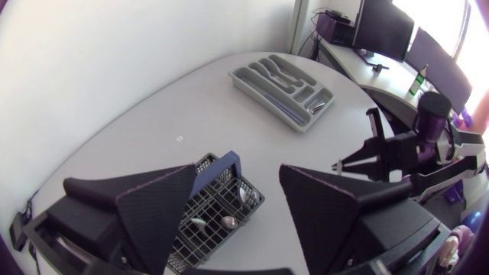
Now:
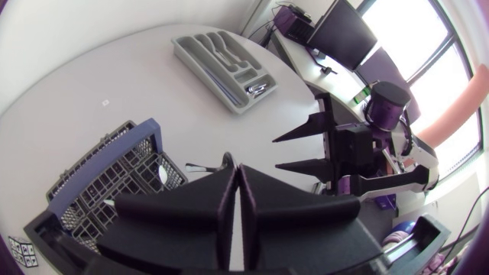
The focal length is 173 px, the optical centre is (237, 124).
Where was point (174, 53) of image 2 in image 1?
[234, 85]
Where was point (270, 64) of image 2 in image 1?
[323, 77]
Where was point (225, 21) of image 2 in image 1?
[273, 42]
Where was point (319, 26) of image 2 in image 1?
[358, 25]
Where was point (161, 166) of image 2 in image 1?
[241, 188]
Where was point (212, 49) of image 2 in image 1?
[267, 74]
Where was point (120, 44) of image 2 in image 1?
[181, 84]
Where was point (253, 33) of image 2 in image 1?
[301, 47]
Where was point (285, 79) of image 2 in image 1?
[341, 89]
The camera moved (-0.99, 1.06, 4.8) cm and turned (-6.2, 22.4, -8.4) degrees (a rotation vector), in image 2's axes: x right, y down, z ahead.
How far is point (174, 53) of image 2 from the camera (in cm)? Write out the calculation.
In image 1: (234, 85)
Lens distortion: too large to triangulate
Estimated depth ≈ 55.9 cm
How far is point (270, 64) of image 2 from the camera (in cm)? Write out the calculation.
In image 1: (323, 77)
Lens distortion: too large to triangulate
Estimated depth ≈ 81.2 cm
